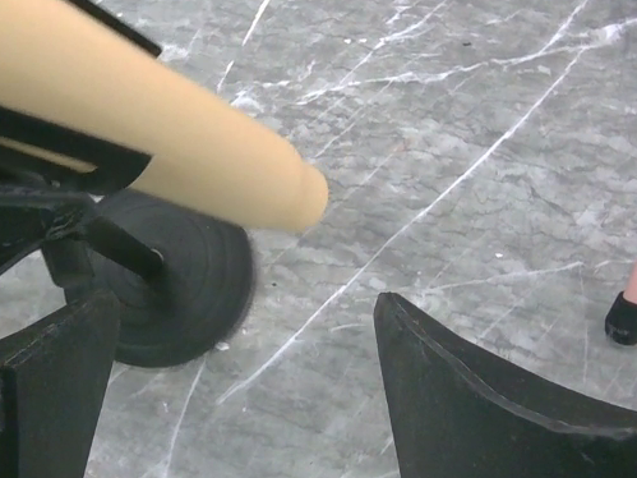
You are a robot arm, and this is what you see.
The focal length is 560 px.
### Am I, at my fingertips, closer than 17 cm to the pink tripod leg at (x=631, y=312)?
no

